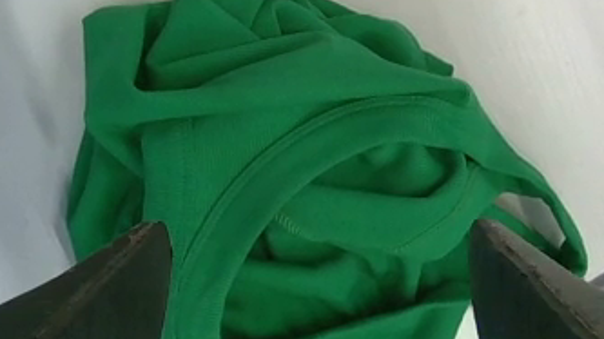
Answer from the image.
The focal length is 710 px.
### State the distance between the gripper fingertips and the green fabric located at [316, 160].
16.6 centimeters

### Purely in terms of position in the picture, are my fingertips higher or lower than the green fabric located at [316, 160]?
lower

